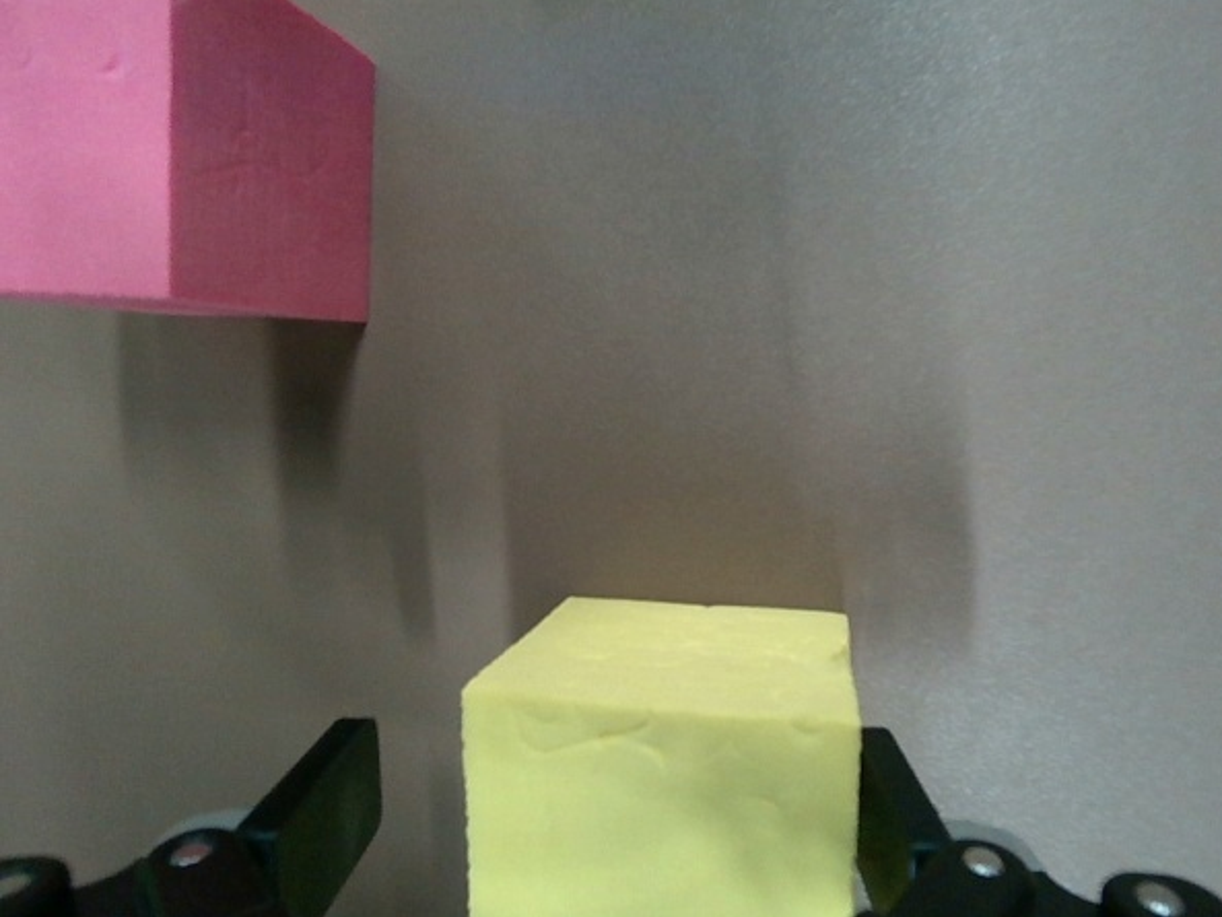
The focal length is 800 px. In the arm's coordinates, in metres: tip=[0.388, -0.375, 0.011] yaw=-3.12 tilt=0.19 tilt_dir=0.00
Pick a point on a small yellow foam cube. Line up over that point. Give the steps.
Small yellow foam cube: pixel (660, 779)
Going straight down, the gripper lands at: (615, 768)
Offset right in the picture ≈ 0.017 m
Offset up in the picture ≈ 0.019 m
Picture right, in the arm's axes = (cos(yaw), sin(yaw)) = (cos(-3.12), sin(-3.12)) = (-1.000, -0.022)
Picture up, in the arm's axes = (-sin(yaw), cos(yaw)) = (0.022, -1.000)
Move = offset right * picture right + offset up * picture up = 0.017 * (-1.000, -0.022) + 0.019 * (0.022, -1.000) = (-0.017, -0.019) m
Target = tip + move = (0.388, -0.375) + (-0.017, -0.019) = (0.371, -0.394) m
Distance to move = sqrt((-0.017)^2 + (-0.019)^2) = 0.025 m
Lined up before the move (within 0.02 m)? 0.025 >= 0.02, so no
